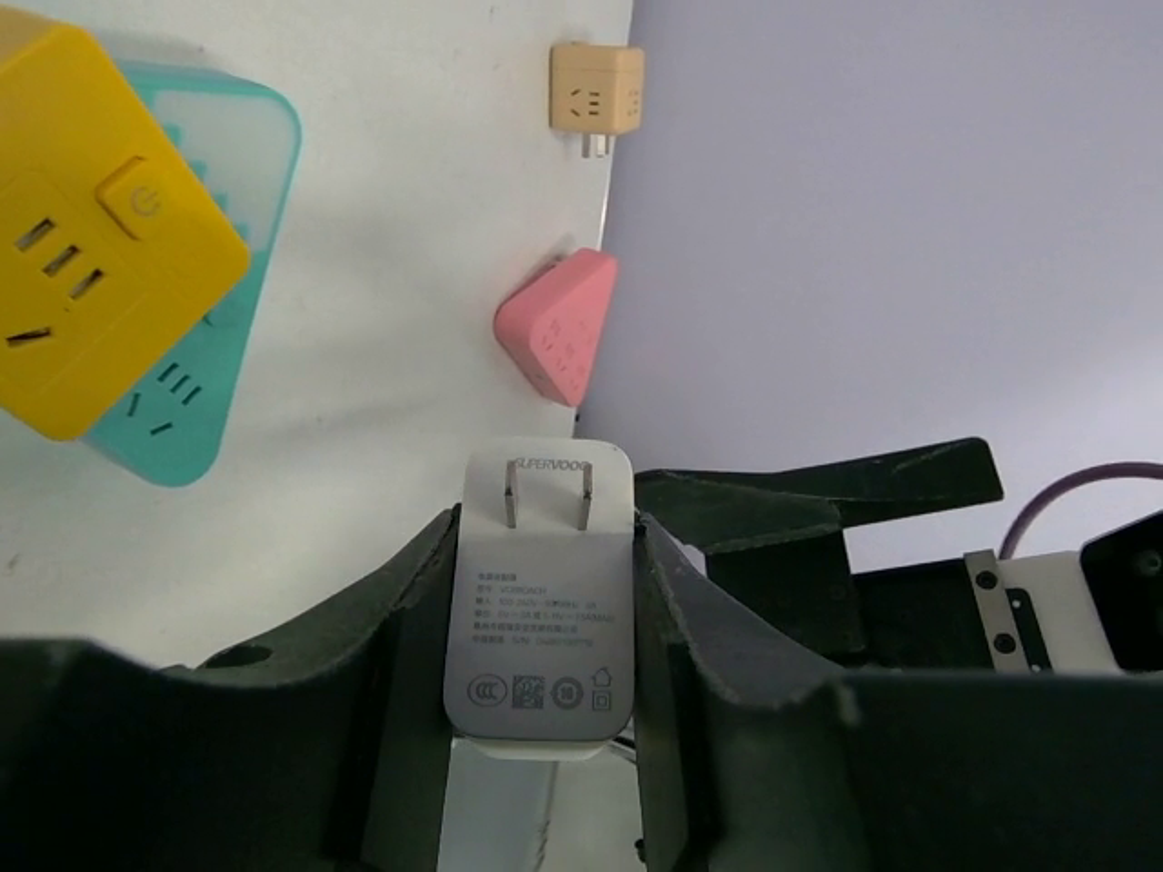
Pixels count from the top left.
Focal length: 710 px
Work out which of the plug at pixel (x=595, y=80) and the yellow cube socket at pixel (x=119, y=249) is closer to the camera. the yellow cube socket
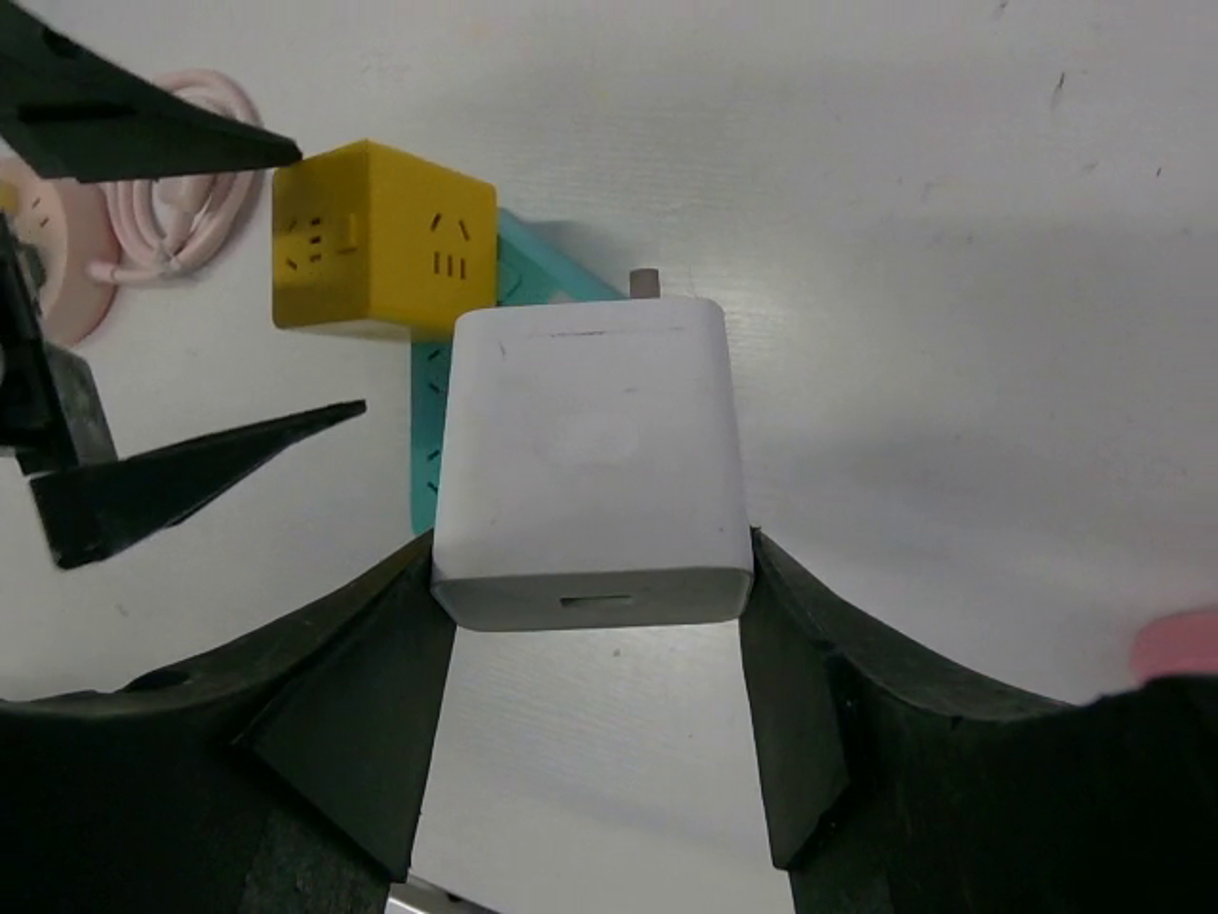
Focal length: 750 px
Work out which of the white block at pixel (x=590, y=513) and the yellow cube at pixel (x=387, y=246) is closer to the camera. the white block
